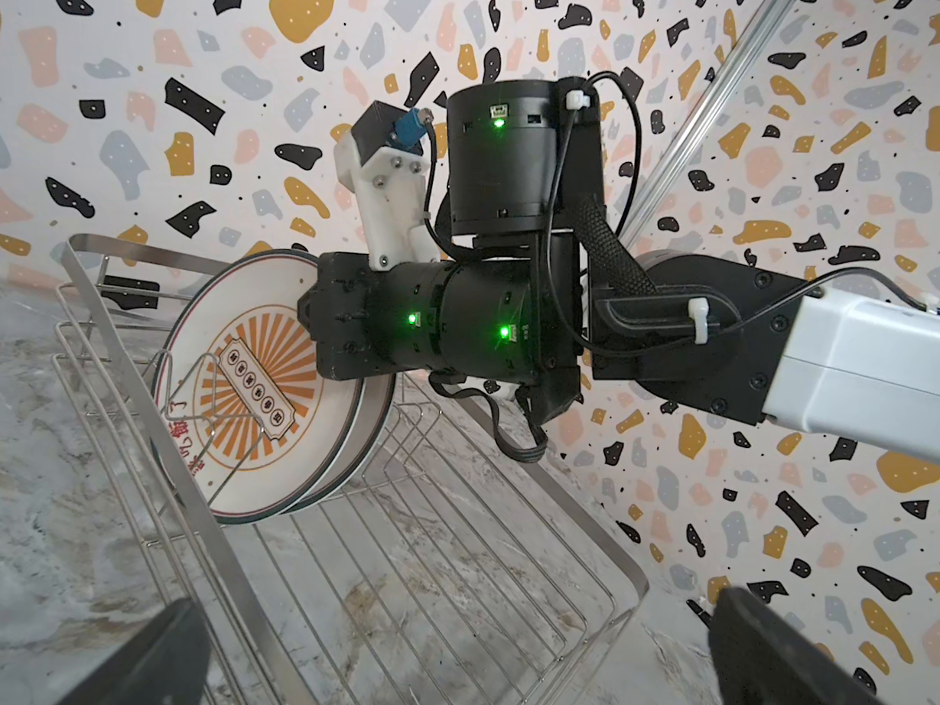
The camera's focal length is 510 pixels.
A crop window starts centred on the image; to bring it closer to the plate seen at (260,416), should it slide right or left? -> left
Would turning the camera left swing it toward or away from the plate seen at (260,416)? -> toward
